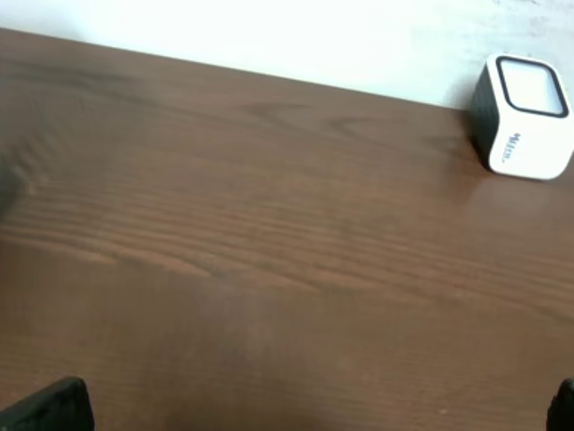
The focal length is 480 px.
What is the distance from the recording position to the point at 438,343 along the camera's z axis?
0.996ft

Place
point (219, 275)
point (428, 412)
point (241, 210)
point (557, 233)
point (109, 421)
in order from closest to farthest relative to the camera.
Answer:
point (109, 421) → point (428, 412) → point (219, 275) → point (241, 210) → point (557, 233)

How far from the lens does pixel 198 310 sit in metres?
0.299

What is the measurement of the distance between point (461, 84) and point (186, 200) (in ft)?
1.256

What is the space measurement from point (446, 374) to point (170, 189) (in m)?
0.247

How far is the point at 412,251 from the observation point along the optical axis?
37.1cm

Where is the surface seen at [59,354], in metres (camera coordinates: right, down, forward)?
(-0.123, 0.076, 0.263)

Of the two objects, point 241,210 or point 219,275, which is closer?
point 219,275

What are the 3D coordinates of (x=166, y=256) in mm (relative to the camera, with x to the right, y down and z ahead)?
(-82, 28, 332)

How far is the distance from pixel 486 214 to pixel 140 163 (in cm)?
30.7

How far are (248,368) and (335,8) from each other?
422mm

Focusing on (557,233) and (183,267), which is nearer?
(183,267)

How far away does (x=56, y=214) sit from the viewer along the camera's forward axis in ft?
1.147

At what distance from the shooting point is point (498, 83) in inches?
18.96

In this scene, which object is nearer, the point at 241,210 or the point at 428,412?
the point at 428,412

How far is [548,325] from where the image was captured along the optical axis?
0.328 m

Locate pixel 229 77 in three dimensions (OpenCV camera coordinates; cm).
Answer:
(-6.6, -15.9, 56.7)

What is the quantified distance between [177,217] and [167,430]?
0.166m

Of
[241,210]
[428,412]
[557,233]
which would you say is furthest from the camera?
[557,233]

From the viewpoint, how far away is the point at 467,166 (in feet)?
1.610

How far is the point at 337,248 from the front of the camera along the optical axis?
0.362m

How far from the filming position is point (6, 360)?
0.840 ft

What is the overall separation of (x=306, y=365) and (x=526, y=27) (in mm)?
476
